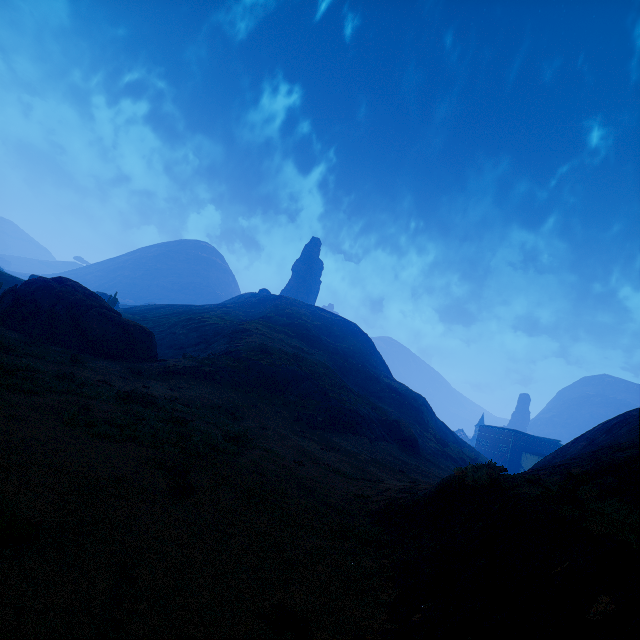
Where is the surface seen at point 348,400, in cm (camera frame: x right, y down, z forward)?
(312, 882, 3506)

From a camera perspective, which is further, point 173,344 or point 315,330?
point 315,330

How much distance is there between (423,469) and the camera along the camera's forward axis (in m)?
28.2

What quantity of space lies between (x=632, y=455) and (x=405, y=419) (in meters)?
45.9

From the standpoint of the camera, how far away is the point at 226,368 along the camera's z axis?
2795 cm

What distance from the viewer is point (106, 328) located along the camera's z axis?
24.2 meters

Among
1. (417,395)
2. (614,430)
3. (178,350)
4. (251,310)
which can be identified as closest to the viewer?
(614,430)

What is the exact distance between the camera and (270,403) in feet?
83.9

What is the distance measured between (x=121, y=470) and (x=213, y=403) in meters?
13.4

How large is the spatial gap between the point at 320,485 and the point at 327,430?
1706 centimetres

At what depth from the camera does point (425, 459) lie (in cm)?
3534

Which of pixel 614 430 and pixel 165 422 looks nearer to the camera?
pixel 165 422

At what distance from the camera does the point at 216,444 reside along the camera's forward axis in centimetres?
1103

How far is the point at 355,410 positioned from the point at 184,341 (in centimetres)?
2770

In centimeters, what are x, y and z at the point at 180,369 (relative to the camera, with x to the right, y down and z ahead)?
(-1100, 390, 2523)

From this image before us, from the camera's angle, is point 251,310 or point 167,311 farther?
point 251,310

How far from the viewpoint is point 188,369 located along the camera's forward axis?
2561 centimetres

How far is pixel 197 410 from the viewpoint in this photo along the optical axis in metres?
16.0

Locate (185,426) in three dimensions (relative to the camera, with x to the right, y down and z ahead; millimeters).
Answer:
(-5096, 4035, 12125)

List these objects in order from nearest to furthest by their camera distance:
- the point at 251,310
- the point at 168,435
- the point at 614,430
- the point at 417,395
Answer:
the point at 168,435, the point at 614,430, the point at 417,395, the point at 251,310

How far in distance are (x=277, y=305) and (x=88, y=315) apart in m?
51.7

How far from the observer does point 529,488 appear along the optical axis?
6547 mm

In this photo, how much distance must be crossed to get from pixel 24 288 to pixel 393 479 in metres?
29.0
